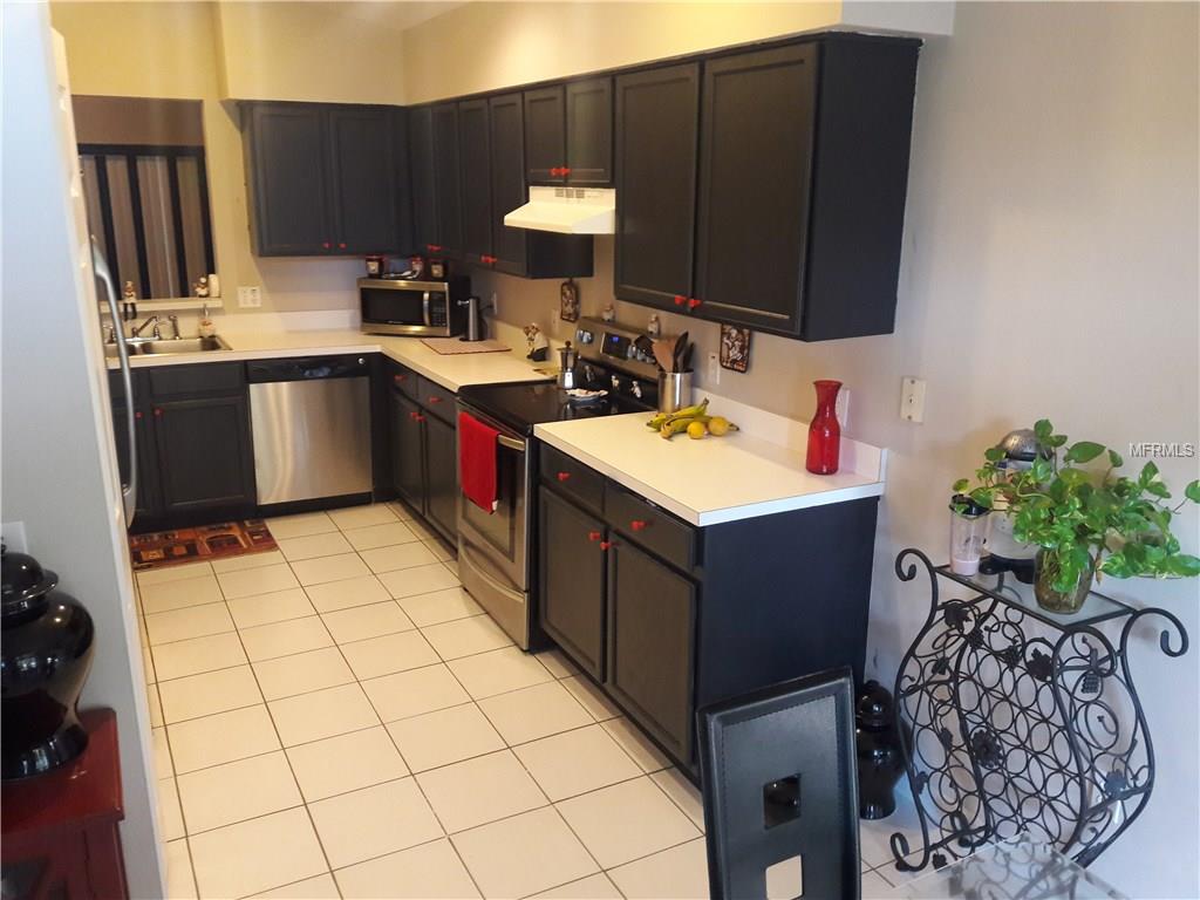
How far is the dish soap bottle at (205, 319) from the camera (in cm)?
520.6
